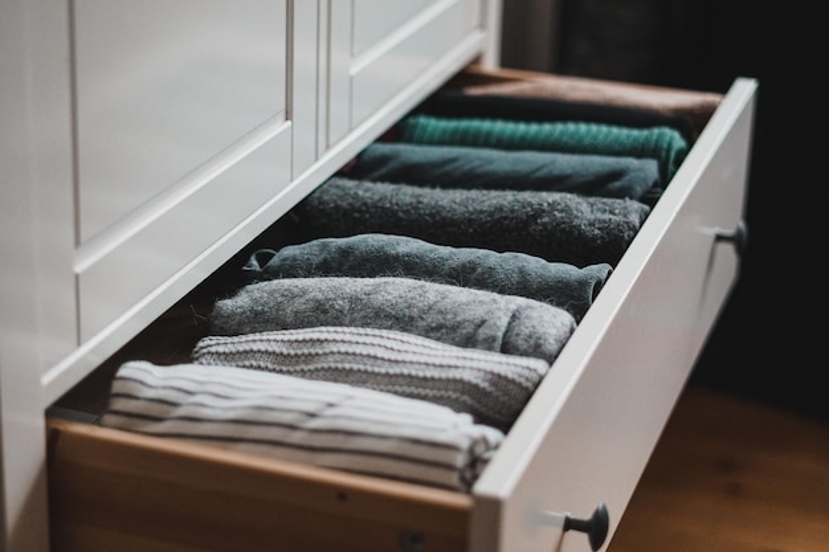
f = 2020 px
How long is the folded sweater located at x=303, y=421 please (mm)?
It's about 295 mm long.
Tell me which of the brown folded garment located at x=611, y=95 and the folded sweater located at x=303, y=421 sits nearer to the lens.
Looks like the folded sweater.
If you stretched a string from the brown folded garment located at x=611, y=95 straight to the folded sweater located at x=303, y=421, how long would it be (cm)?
87.7 cm or so.
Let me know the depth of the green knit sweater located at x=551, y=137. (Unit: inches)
That's 85.8 in.
